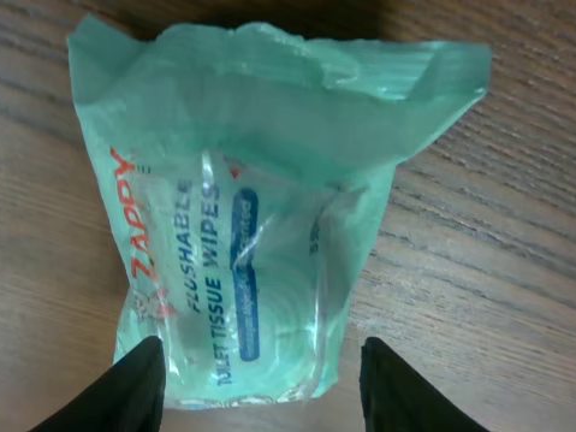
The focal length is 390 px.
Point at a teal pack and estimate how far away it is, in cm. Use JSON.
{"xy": [254, 125], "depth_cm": 8.1}
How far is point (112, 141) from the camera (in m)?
0.084
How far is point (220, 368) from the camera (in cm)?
9.8
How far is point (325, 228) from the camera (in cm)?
8.9
